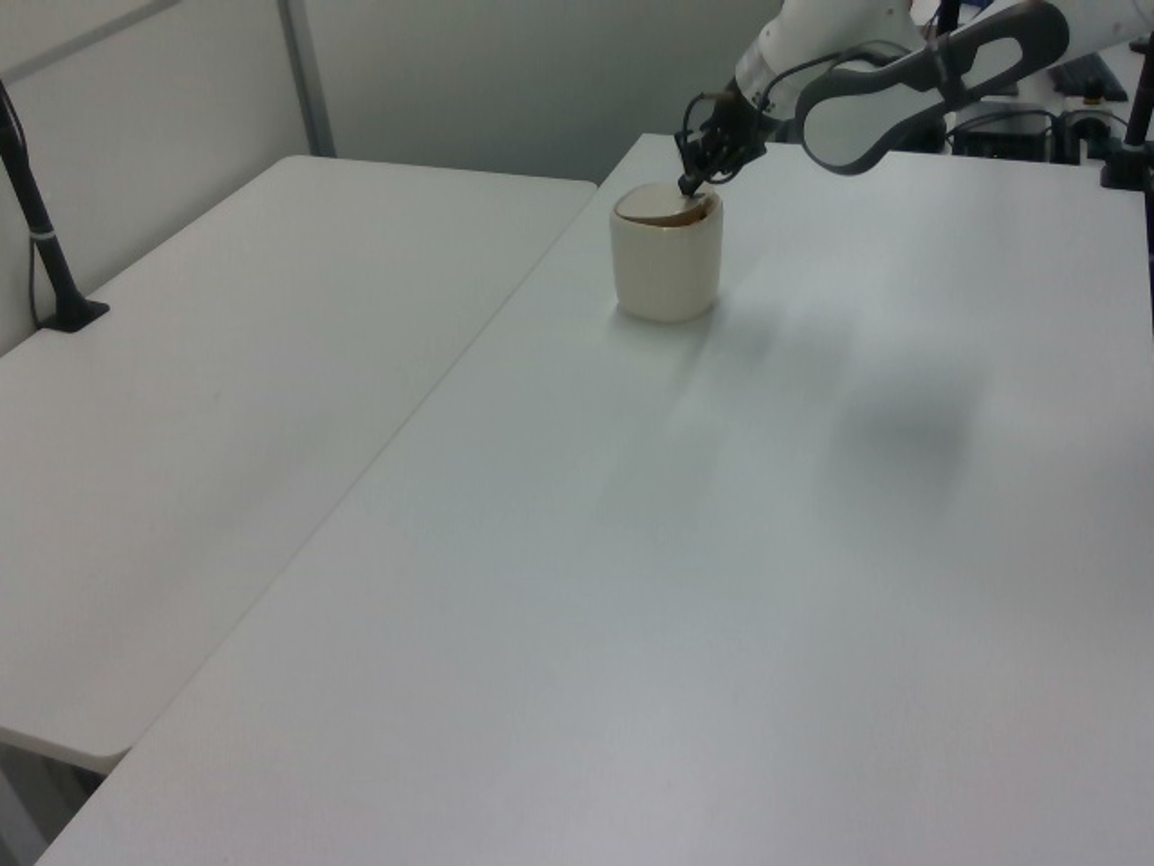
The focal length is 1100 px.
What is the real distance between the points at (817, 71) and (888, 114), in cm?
14.1
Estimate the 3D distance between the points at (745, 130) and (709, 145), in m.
0.055
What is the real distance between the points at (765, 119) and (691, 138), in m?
0.091
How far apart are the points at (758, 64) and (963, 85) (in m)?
0.245
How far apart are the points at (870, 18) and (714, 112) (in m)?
0.213
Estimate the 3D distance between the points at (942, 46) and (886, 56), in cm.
10.0
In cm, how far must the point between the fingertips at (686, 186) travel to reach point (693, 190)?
1.3
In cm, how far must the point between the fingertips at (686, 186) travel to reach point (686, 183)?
2.3
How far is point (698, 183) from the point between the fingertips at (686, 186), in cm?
2.4
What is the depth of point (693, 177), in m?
1.316
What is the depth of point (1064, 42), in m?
0.924
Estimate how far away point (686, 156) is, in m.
1.251
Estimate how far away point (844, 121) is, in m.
1.028
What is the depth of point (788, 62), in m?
1.119
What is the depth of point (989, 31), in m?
0.937
